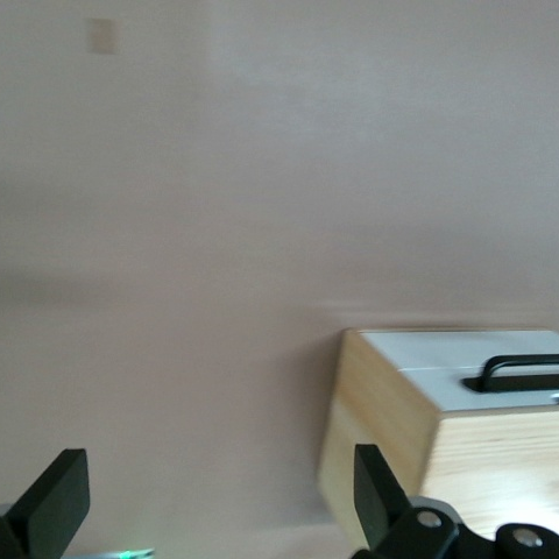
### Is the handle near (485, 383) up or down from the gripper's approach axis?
down

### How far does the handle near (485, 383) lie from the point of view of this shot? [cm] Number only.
46.0

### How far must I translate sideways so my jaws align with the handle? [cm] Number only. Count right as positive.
24.9

